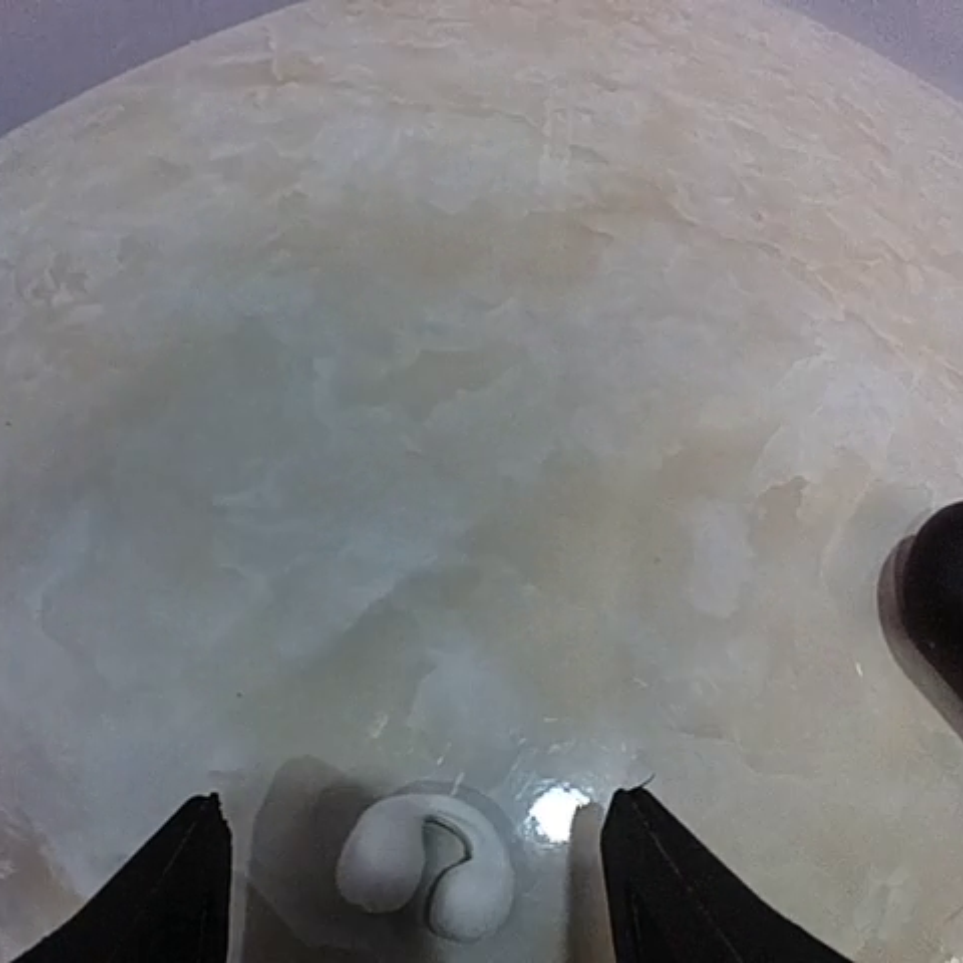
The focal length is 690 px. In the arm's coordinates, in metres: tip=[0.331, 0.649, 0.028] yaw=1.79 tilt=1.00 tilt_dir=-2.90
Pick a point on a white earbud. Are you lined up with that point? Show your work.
White earbud: at (380, 863)
Where the gripper would land if lowered straight down: (419, 835)
Offset right in the picture ≈ -0.006 m
Offset up in the picture ≈ -0.005 m
Picture right, in the arm's axes = (cos(yaw), sin(yaw)) = (cos(1.79), sin(1.79)) = (-0.217, 0.976)
Picture up, in the arm's axes = (-sin(yaw), cos(yaw)) = (-0.976, -0.217)
Move = offset right × picture right + offset up × picture up = -0.006 × (-0.217, 0.976) + (-0.005) × (-0.976, -0.217) = (0.006, -0.005) m
New position = tip + move = (0.331, 0.649) + (0.006, -0.005) = (0.337, 0.644) m
Length of the move = √(0.006² + (-0.005)²) = 0.008 m
Lined up (within 0.02 m)? 0.008 < 0.02, so yes
